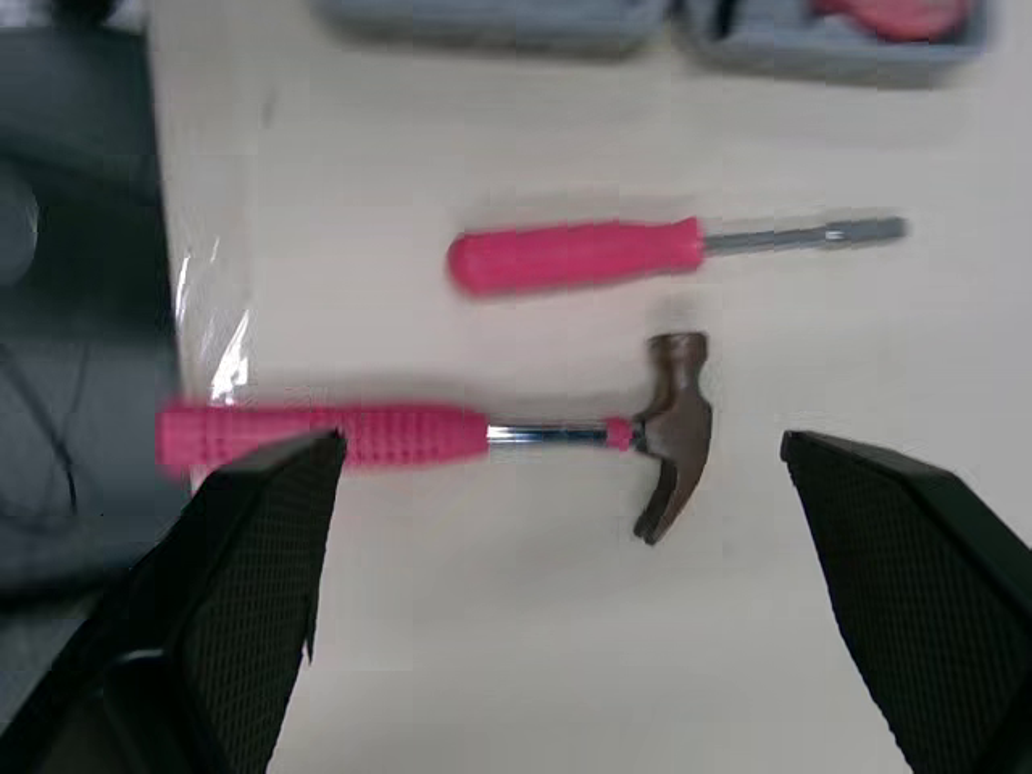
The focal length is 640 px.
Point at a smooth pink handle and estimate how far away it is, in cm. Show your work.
Location: (199, 436)
Endpoints: (157, 438), (486, 438)
Apparent size = 486 - 157 = 329 px
Physical size: about 10.3 cm
Distance from the camera = focal length * physical size / apparent size = 640 * 10.3 / 329 = 20.0 cm
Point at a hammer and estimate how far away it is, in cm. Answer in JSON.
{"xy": [424, 434], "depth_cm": 20.3}
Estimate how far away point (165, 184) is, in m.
0.205
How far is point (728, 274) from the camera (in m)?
0.229
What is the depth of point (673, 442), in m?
0.213
